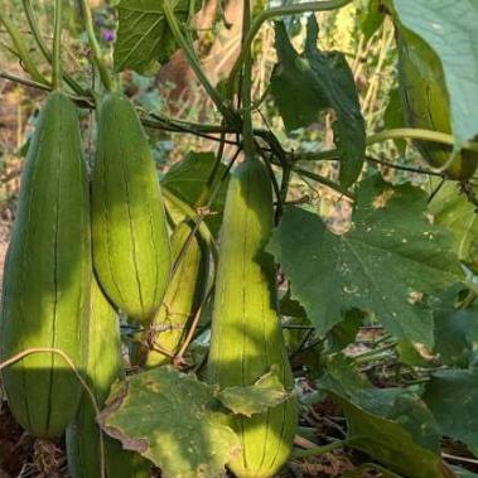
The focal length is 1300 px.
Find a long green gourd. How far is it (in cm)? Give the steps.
Location: (47, 275)
Endpoints: (39, 437), (57, 91)
Apparent size = √((57 - 39)² + (437 - 91)²) = 346 px
Physical size ≈ 31.6 cm
Depth = focal length × physical size / apparent size = 1300 × 31.6 / 346 = 118.7 cm
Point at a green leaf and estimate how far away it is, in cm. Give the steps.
Location: (368, 260)
Endpoints: (268, 250), (459, 270)
Apparent size = √((459 - 268)² + (270 - 250)²) = 192 px
Physical size ≈ 18.2 cm
Depth = focal length × physical size / apparent size = 1300 × 18.2 / 192 = 123.2 cm
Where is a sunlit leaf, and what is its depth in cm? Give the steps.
Location: (173, 425)
Endpoints: (121, 391), (227, 462)
Apparent size = √((227 - 121)² + (462 - 391)²) = 128 px
Physical size ≈ 11.5 cm
Depth = focal length × physical size / apparent size = 1300 × 11.5 / 128 = 116.8 cm
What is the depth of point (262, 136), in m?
1.36
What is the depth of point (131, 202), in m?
1.22
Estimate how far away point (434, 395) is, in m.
1.36
